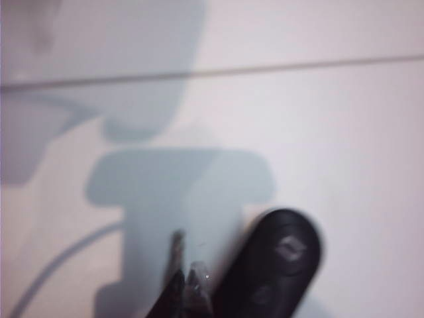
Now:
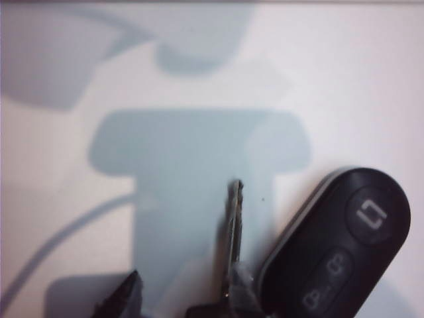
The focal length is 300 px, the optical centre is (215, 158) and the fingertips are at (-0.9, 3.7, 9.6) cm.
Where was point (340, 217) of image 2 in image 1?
[264, 254]
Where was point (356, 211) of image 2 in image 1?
[276, 247]
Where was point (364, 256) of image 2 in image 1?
[286, 285]
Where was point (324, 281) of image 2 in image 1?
[253, 310]
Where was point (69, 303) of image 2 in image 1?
out of view
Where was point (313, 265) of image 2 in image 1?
[243, 299]
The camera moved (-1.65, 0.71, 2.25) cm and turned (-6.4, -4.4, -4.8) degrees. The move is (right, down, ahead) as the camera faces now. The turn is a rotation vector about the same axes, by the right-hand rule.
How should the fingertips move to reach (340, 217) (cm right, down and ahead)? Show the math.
In image 1: (264, 254)
Lens distortion: small
Without the rotation = (264, 254) rotated by (6.4, 4.4, 4.8) degrees = (279, 224)
Parallax in x = 279 − 340 = -61 px
Pixels from centre = 279 − 215 = 64 px
Depth = (focal length × move right − pixels from centre × move ahead) ÷ parallax = (300 × (-1.65) − 64 × 2.25) ÷ (-61) = (-495 − 144) ÷ (-61) = -639 ÷ (-61) = 10.5 cm
Right of the camera = (x − centre x) × depth ÷ focal length = (340 − 215) × 10.5 ÷ 300 = 4.4 cm
Down from the camera = (y − centre y) × depth ÷ focal length = (217 − 158) × 10.5 ÷ 300 = 2.1 cm
Offset = (right, down, depth) − fingertips = (4.4, 2.1, 10.5) − (-0.9, 3.7, 9.6) = (5.3, -1.6, 0.9) cm
If I closed now, would that point be between the fingertips? no
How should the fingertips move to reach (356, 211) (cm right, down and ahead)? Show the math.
In image 1: (276, 247)
Lens distortion: small
Without the rotation = (276, 247) rotated by (6.4, 4.4, 4.8) degrees = (292, 218)
Parallax in x = 292 − 356 = -64 px
Pixels from centre = 292 − 215 = 77 px
Depth = (focal length × move right − pixels from centre × move ahead) ÷ parallax = (300 × (-1.65) − 77 × 2.25) ÷ (-64) = (-495 − 173.25) ÷ (-64) = -668.25 ÷ (-64) = 10.4 cm
Right of the camera = (x − centre x) × depth ÷ focal length = (356 − 215) × 10.4 ÷ 300 = 4.9 cm
Down from the camera = (y − centre y) × depth ÷ focal length = (211 − 158) × 10.4 ÷ 300 = 1.8 cm
Offset = (right, down, depth) − fingertips = (4.9, 1.8, 10.4) − (-0.9, 3.7, 9.6) = (5.8, -1.9, 0.8) cm
If I closed now, would that point be between the fingertips? no
